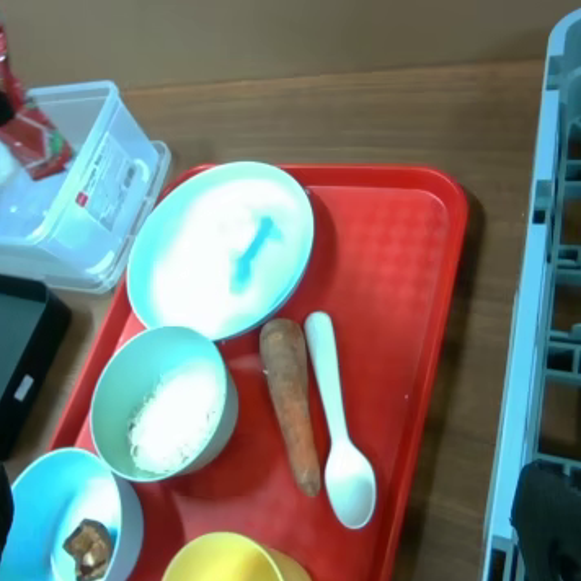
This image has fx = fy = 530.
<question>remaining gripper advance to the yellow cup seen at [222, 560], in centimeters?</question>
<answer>14.2cm</answer>
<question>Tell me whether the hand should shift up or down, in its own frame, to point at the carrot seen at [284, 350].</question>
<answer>Down</answer>
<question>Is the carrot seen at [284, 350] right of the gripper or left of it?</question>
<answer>Right</answer>
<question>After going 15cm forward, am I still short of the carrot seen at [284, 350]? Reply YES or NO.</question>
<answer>YES</answer>
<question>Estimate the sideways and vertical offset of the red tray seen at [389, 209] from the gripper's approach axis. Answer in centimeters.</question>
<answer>Right 10.3cm / down 4.8cm</answer>
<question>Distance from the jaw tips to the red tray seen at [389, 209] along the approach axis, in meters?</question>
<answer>0.358m</answer>
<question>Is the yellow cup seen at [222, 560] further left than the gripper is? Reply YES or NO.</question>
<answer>YES</answer>
